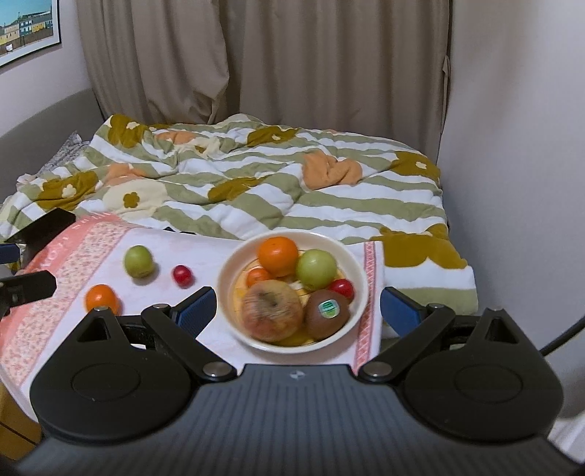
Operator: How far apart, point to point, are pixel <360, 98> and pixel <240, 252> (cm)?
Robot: It comes to 119.9 cm.
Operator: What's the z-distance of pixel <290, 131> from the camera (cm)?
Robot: I'd estimate 128.9 cm.
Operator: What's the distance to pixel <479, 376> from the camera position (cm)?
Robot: I'd estimate 4.6 cm.
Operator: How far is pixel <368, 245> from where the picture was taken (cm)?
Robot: 45.9 cm from the camera.
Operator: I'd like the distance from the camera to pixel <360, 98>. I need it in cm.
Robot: Around 127.6 cm.
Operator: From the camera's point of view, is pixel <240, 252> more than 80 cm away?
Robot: No.
